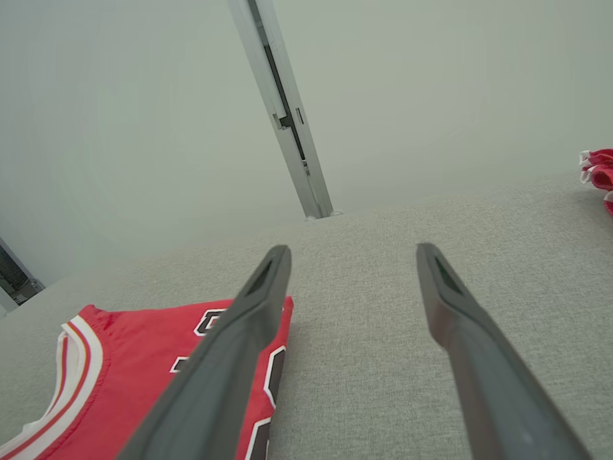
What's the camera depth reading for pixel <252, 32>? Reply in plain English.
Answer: Its depth is about 64.6 centimeters.
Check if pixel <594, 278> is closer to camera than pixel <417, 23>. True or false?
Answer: true
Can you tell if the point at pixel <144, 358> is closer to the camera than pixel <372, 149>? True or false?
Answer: true
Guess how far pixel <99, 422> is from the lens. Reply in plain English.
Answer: Its depth is about 22.7 centimeters.
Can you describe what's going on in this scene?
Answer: A gripper's two gray fingers reach over a gray, fabric-like surface. A red cloth item with white and black trim lies at the lower left, and another bit of red and white material shows at the right edge. Behind them are a plain pale wall or panel and a slanted metal strip with a dark slot.
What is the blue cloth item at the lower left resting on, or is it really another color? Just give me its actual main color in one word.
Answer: Red
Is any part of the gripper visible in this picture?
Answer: Yes, two gripper fingers.
